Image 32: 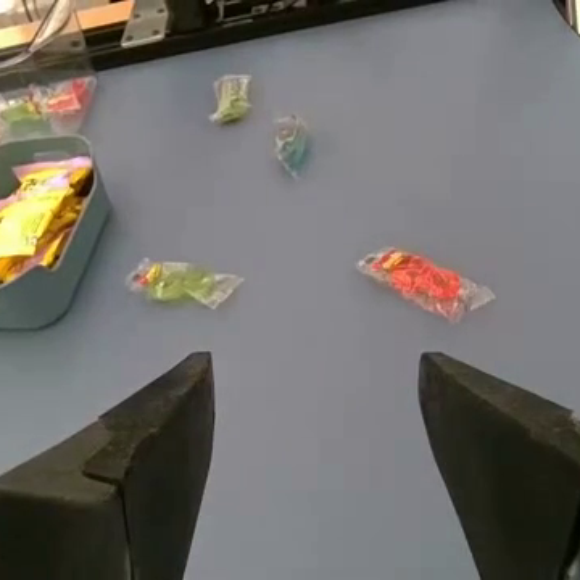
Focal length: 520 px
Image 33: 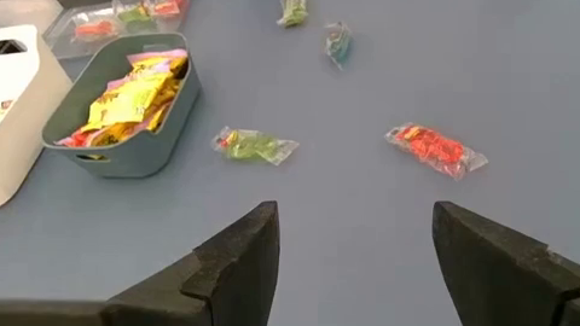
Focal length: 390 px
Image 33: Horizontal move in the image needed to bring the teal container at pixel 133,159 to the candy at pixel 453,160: right.
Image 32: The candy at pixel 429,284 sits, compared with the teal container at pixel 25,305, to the right in the photo.
